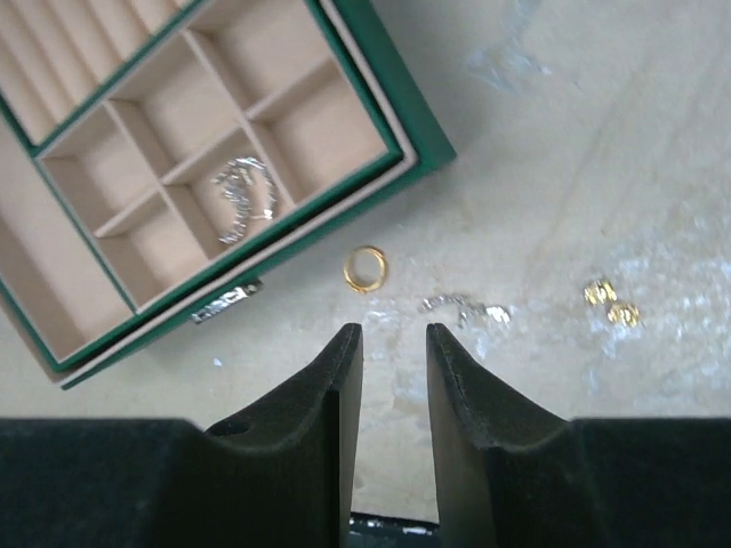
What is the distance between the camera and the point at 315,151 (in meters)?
0.206

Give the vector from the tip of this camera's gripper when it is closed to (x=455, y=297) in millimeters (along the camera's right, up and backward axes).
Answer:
(37, 6, -97)

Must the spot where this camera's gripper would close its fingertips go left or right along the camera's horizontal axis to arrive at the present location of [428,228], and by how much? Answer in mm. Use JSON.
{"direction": "right", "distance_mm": 23}

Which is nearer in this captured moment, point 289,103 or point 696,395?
point 289,103

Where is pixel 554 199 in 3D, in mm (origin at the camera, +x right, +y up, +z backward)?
(86, 34, -219)

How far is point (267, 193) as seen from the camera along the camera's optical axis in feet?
0.709

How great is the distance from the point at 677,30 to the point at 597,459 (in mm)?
220

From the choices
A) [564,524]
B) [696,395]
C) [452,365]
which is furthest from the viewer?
[696,395]

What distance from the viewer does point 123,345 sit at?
0.238m

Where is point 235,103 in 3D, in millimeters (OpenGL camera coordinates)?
(-50, 66, -197)

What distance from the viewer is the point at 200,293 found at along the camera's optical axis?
8.48 inches

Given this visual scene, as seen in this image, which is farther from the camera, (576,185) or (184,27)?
(576,185)

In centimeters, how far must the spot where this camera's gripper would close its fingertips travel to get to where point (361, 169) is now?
6.6

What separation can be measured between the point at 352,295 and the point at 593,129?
140 millimetres

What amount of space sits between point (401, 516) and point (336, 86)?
0.791 ft

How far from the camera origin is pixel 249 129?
19.7 centimetres

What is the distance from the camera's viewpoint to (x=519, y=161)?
0.723ft

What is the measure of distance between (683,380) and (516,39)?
173 millimetres

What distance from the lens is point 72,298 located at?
0.273 meters

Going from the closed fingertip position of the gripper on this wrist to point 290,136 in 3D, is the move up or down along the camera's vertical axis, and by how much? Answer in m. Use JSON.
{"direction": "up", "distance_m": 0.074}

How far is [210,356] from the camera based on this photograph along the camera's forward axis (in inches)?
12.03

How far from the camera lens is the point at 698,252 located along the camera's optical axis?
0.205m

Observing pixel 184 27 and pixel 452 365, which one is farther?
pixel 184 27

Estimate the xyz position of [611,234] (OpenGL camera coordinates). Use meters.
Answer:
(0.111, 0.018, -0.215)

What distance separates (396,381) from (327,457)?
195mm

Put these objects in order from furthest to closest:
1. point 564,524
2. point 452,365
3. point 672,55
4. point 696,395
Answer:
point 696,395 → point 672,55 → point 452,365 → point 564,524

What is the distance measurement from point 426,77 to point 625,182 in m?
0.100
